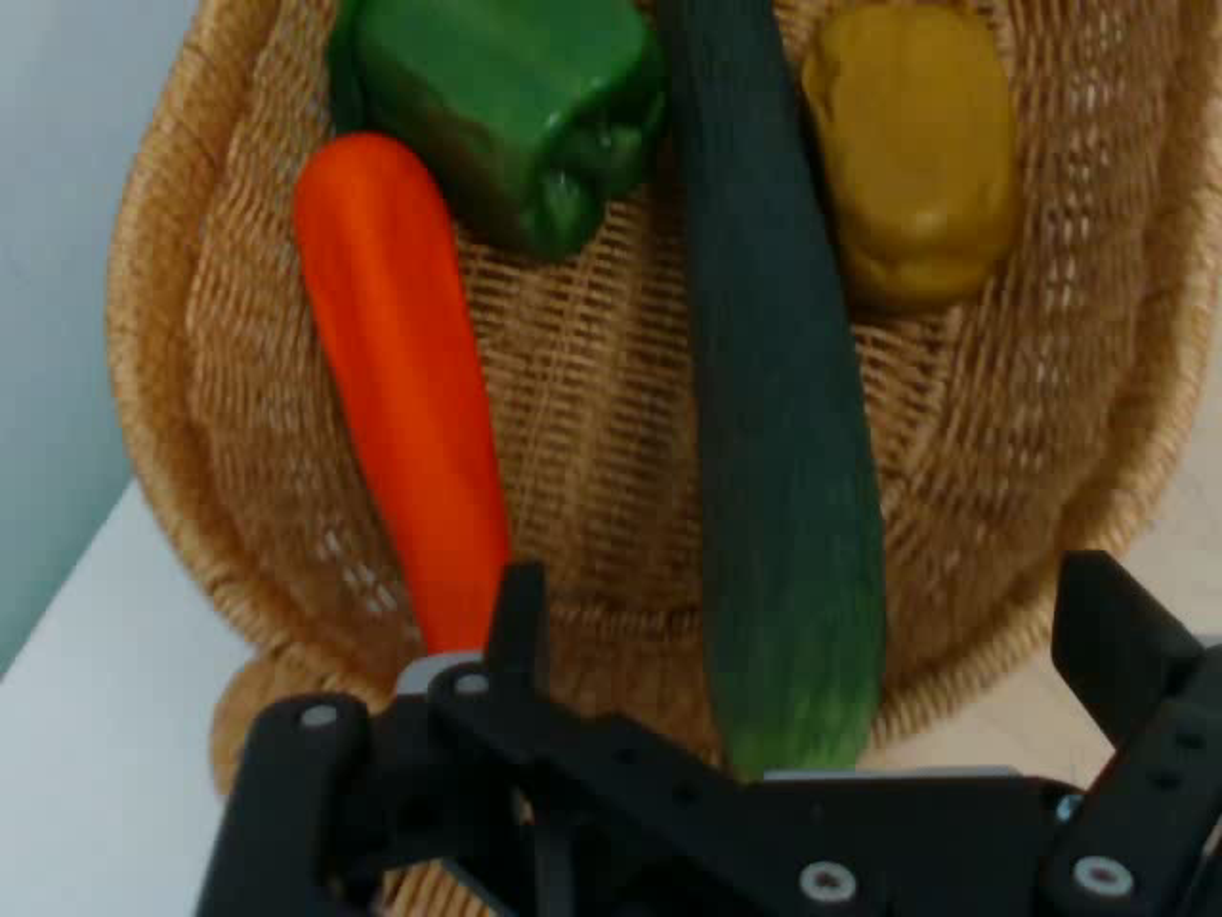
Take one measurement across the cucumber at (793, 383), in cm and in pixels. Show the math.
Physical span ≈ 3.8 cm
Edge pixels: (695, 390), (859, 379)
Apparent span = √((859 - 695)² + (390 - 379)²) = 164 px
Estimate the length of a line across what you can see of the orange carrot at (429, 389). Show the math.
Physical span ≈ 3.6 cm
Edge pixels: (343, 408), (481, 378)
Apparent span = √((481 - 343)² + (408 - 378)²) = 141 px
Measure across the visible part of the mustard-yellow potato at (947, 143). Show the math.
Physical span ≈ 5.0 cm
Edge pixels: (825, 172), (1017, 128)
Apparent span = √((1017 - 825)² + (172 - 128)²) = 197 px
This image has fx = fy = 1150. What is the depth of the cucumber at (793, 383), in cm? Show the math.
Depth = focal length · physical span / apparent span = 1150 · 3.8 / 164 = 26.6 cm
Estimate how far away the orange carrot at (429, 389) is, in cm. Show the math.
Depth = focal length · physical span / apparent span = 1150 · 3.6 / 141 = 29.4 cm
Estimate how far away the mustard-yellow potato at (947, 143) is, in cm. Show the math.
Depth = focal length · physical span / apparent span = 1150 · 5.0 / 197 = 29.2 cm
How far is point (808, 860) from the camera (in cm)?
9.8
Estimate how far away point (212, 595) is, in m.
0.277
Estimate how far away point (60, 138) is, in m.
0.450
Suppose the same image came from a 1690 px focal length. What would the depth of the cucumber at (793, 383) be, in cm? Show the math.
Depth = focal length · physical span / apparent span = 1690 · 3.8 / 164 = 39.2 cm
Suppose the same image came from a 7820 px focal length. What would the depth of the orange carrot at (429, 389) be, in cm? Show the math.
Depth = focal length · physical span / apparent span = 7820 · 3.6 / 141 = 199.7 cm
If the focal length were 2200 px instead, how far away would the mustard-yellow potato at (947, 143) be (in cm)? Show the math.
Depth = focal length · physical span / apparent span = 2200 · 5.0 / 197 = 55.8 cm
